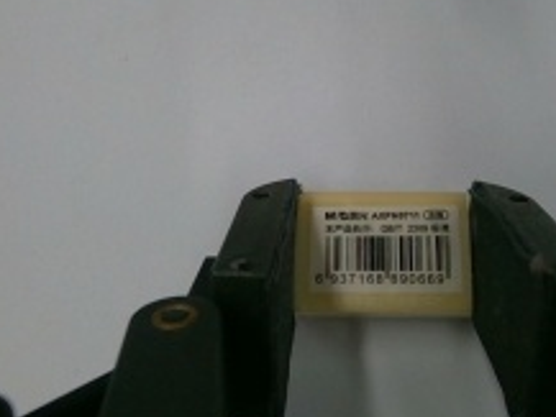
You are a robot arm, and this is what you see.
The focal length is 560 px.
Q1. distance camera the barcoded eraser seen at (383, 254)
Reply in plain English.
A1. Roughly 4.0 inches.

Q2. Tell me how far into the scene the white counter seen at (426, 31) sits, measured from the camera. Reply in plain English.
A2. Depth: 5.0 inches.

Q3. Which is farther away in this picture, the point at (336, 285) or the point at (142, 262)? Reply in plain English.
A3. The point at (142, 262) is the farther one.

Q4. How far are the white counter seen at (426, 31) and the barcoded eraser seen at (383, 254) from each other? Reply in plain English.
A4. Roughly 2.3 inches in a straight line.

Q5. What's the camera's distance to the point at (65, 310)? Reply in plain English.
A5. The depth is 4.7 inches.

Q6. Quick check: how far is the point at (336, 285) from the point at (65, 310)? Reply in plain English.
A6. Roughly 2.3 inches in a straight line.

